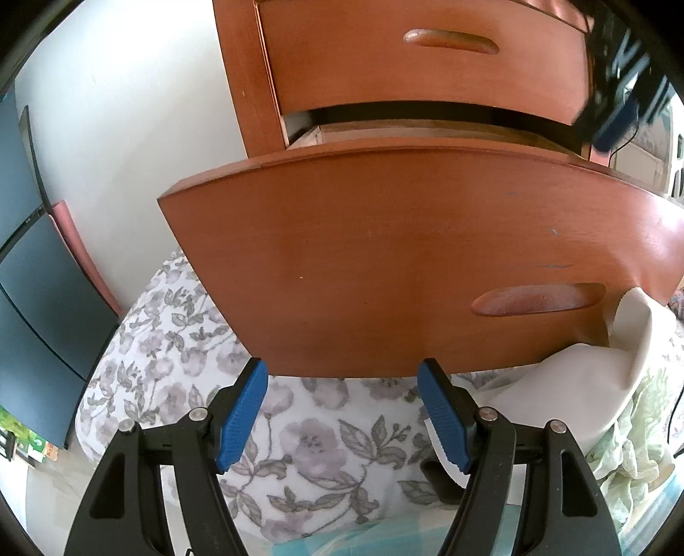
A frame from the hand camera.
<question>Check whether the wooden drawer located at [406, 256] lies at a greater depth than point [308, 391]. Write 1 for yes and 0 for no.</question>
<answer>0</answer>
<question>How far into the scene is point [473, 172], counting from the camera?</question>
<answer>6.7 centimeters.</answer>
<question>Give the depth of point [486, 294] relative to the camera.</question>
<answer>10.4 centimeters.</answer>
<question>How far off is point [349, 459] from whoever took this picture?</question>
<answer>23.3 centimeters.</answer>
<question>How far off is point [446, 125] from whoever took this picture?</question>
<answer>29.6 centimeters.</answer>
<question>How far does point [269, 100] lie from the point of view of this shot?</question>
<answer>20.3 centimeters.</answer>
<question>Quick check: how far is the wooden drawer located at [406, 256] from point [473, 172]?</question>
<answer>3.9 centimeters.</answer>
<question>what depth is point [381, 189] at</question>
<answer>7.6 centimeters.</answer>
